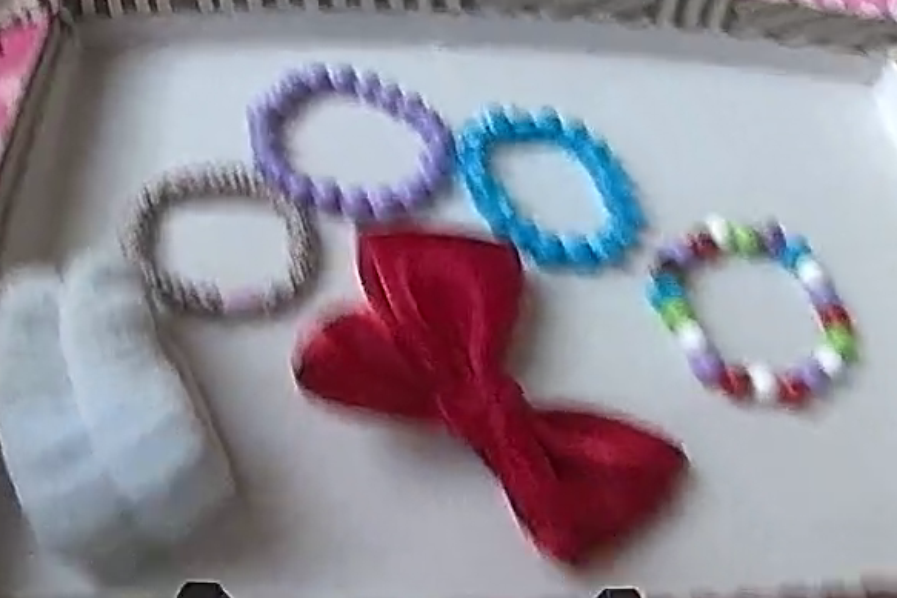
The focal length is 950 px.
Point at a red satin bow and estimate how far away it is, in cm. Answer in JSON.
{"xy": [420, 352], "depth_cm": 24.7}
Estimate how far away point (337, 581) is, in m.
0.237
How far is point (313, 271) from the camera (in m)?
0.286
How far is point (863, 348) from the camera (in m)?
0.284
